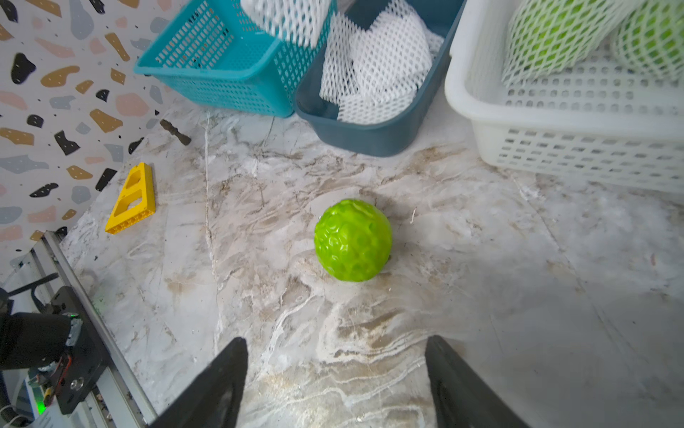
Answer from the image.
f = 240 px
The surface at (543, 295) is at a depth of 19.4 cm.
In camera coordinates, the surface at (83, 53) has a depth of 48.9 cm.
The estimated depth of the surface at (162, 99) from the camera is 61.6 cm.
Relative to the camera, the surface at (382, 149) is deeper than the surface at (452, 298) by 6.5 cm.
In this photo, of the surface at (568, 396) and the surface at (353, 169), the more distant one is the surface at (353, 169).
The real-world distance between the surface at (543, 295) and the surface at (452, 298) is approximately 6.8 cm.
